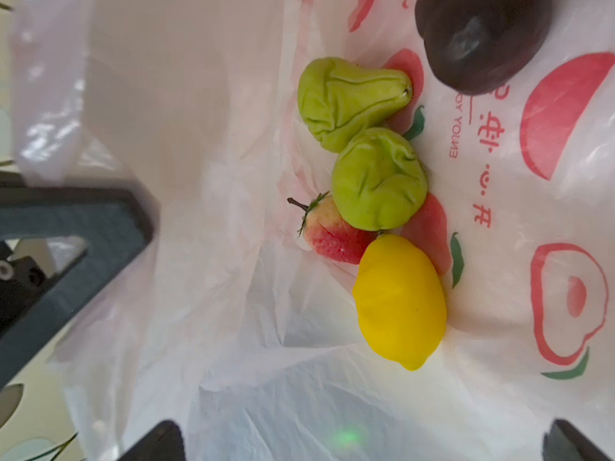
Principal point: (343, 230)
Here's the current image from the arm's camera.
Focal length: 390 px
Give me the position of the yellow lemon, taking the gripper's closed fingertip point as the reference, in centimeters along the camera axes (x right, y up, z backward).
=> (2.8, 0.4, -15.8)
